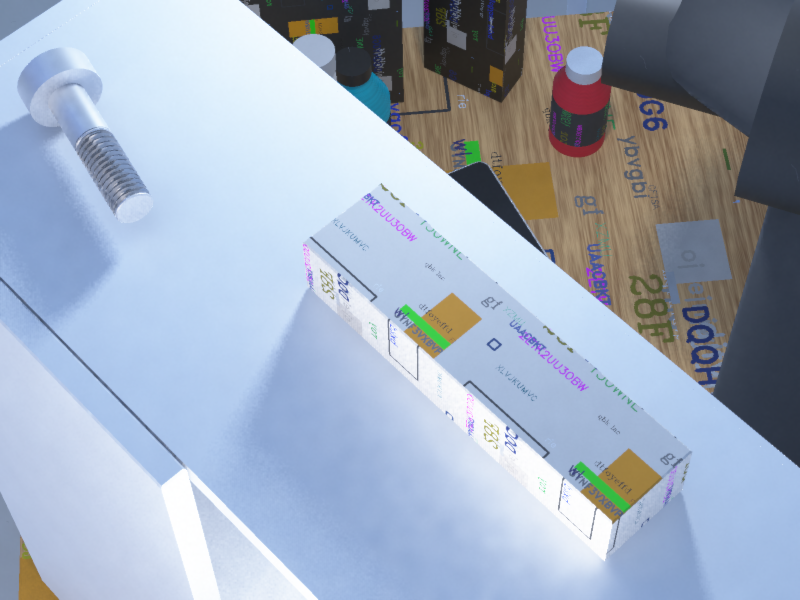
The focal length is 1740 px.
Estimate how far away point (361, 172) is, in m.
0.84
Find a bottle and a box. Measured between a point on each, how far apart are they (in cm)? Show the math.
Bottle: at (579, 104), depth ≈ 143.5 cm
Box: at (496, 370), depth ≈ 74.1 cm
Gap across the image ≈ 21.9 cm
Depth gap = 143.5 - 74.1 = 69.4 cm
Straight-line distance = √(gap across the image² + depth gap²) = √(21.9² + 69.4²) = 72.8 cm
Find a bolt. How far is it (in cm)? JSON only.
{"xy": [72, 108], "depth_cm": 83.3}
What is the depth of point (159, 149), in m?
0.85
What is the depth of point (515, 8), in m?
1.44
